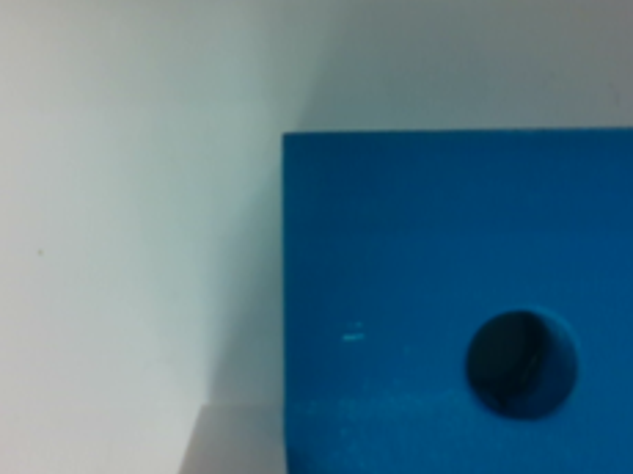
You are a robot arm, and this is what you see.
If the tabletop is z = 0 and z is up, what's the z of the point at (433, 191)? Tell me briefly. It's 1.2 inches up.
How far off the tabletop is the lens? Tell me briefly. The camera is at 6.0 inches.
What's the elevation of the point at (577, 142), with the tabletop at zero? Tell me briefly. Its height is 1.2 inches.
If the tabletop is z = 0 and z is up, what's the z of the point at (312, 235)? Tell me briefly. Its height is 1.2 inches.
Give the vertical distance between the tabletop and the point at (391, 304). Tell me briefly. It's 1.2 inches up.
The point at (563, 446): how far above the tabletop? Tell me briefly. Its height is 1.2 inches.
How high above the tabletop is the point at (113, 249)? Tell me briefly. Its height is 0.0 inches.
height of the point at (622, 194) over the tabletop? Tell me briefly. It's 1.2 inches up.
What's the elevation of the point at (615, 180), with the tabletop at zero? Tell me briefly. It's 1.2 inches up.
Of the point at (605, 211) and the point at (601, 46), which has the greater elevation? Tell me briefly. The point at (605, 211) is higher.
